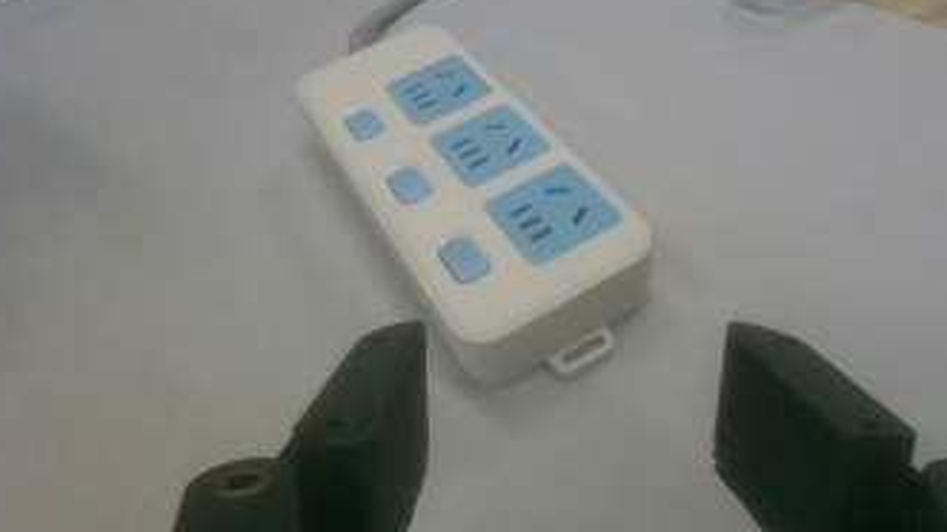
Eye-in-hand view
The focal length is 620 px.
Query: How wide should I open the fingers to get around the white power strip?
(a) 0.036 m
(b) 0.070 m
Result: (b) 0.070 m
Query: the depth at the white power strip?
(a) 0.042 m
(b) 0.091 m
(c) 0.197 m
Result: (c) 0.197 m
